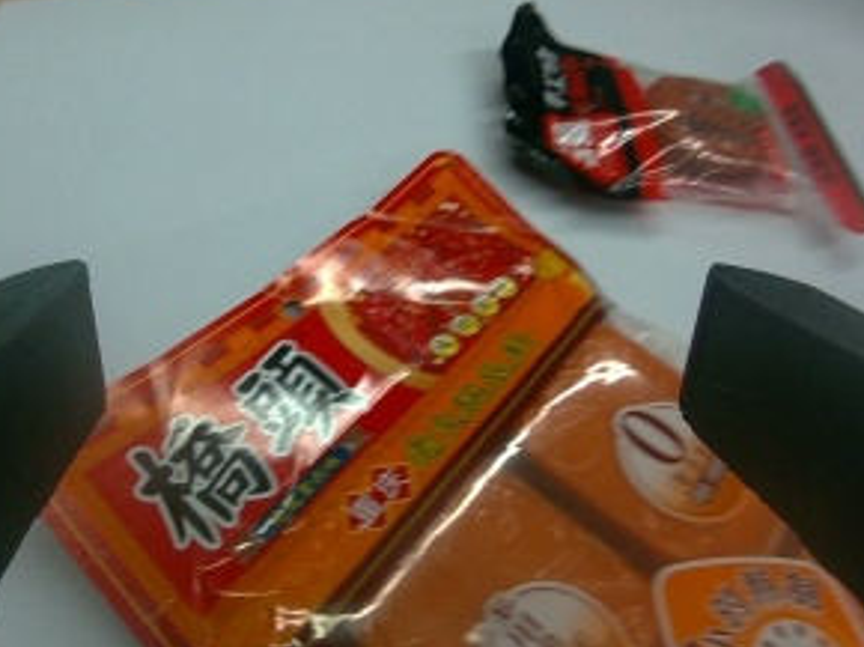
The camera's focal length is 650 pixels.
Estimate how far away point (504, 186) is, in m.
0.270
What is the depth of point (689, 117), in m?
0.280
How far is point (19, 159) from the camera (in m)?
0.244
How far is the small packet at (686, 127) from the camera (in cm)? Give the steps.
Actual size ≈ 15.1 cm
Endpoints: (504, 85), (844, 165)
Size in pixels = √((844 - 504)² + (165 - 85)²) = 349 px
Distance = focal length · actual size / size in pixels = 650 · 15.1 / 349 = 28.1 cm
